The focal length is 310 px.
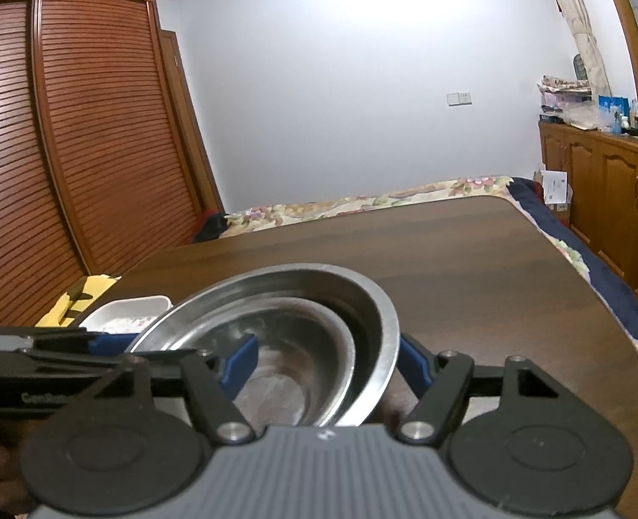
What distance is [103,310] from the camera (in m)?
0.308

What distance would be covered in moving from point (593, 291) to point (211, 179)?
2519 millimetres

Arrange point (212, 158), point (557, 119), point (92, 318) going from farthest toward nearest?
1. point (212, 158)
2. point (557, 119)
3. point (92, 318)

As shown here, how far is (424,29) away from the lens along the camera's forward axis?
1.570 m

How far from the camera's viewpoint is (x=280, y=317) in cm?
18.1

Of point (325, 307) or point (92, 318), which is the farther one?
point (92, 318)

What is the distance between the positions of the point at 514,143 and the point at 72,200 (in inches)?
95.75

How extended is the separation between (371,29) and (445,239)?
2020mm

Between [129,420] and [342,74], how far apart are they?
7.267ft

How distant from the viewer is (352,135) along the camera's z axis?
79.98 inches

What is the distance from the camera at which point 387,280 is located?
0.283 metres

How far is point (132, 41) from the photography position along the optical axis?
96.1 centimetres

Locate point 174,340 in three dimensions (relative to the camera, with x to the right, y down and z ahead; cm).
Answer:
(-9.3, 5.1, 18.2)

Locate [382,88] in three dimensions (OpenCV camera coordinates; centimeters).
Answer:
(41.5, -113.7, 183.8)

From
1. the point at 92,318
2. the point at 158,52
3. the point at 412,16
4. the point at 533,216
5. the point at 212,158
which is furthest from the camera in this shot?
the point at 212,158

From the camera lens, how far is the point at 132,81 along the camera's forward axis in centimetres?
100.7

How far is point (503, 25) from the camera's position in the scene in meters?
1.386

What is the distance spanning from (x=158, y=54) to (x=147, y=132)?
0.435 m

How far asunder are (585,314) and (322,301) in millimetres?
191

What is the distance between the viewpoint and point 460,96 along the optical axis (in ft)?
5.664

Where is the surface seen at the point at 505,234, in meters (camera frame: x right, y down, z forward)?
(0.204, -0.029, 0.300)

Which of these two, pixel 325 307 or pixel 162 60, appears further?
pixel 162 60

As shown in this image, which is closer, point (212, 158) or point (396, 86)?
point (396, 86)
